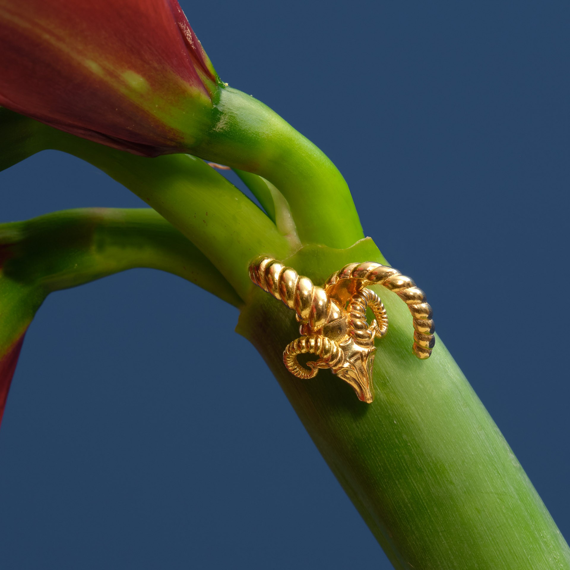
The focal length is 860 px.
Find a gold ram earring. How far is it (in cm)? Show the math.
Pixel: (343, 317)
Opposite edges: (252, 281), (434, 342)
Apparent span = √((434 - 252)² + (342 - 281)²) = 192 px
Actual span ≈ 2.7 cm
Distance from the camera = focal length × actual span / apparent span = 860 × 2.7 / 192 = 12.1 cm
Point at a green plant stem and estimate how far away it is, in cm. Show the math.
Pixel: (283, 166)
Opposite edges: (214, 102), (361, 237)
Apparent span = √((361 - 214)² + (237 - 102)²) = 200 px
Actual span ≈ 2.9 cm
Distance from the camera = focal length × actual span / apparent span = 860 × 2.9 / 200 = 12.5 cm
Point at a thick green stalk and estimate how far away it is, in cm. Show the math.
Pixel: (191, 204)
Opposite edges: (51, 129), (282, 256)
Apparent span = √((282 - 51)² + (256 - 129)²) = 264 px
Actual span ≈ 4.0 cm
Distance from the camera = focal length × actual span / apparent span = 860 × 4.0 / 264 = 13.0 cm
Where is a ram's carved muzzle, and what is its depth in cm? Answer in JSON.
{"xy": [358, 370], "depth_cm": 12.3}
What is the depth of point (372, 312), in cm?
12.9
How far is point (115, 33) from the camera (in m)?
0.107
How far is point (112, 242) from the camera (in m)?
0.140
